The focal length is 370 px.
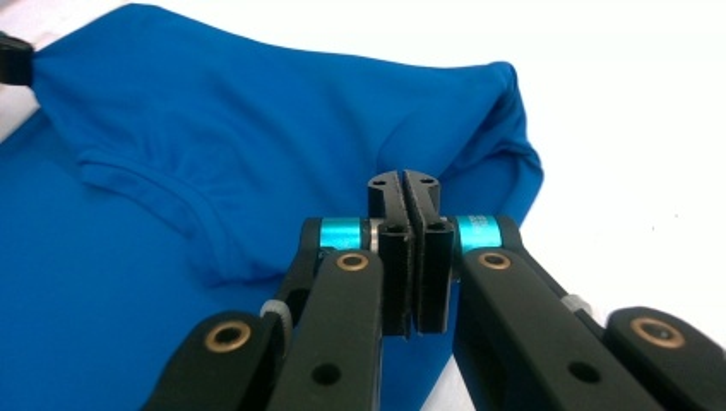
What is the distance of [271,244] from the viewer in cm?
16.6

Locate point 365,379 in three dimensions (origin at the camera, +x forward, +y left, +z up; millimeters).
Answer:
(47, 0, -22)

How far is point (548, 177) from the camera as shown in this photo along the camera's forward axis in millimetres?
162

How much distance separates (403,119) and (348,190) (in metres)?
0.05

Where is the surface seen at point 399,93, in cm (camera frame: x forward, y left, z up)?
(19.5, -2.0, 5.8)

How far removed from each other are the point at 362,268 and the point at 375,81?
15.3cm

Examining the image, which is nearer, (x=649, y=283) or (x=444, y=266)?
(x=444, y=266)

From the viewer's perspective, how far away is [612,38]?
199 mm

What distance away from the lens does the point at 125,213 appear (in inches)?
7.89

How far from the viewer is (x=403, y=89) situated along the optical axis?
0.20m

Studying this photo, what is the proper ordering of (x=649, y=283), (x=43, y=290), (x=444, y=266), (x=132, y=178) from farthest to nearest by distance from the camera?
(x=132, y=178) > (x=43, y=290) > (x=649, y=283) > (x=444, y=266)

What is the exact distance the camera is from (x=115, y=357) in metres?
0.16

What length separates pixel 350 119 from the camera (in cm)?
19.6

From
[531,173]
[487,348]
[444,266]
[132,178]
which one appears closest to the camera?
[487,348]

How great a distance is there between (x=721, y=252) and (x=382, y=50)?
0.19m

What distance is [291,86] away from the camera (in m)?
0.22

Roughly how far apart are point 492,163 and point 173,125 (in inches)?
7.13

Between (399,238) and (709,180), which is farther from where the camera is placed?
(709,180)

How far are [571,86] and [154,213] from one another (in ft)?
0.73

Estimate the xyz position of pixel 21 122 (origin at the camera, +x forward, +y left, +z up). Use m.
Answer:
(0.285, 0.263, 0.064)

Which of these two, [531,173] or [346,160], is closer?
[531,173]

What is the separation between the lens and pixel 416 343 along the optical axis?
0.12m

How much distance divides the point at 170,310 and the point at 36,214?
0.397 ft
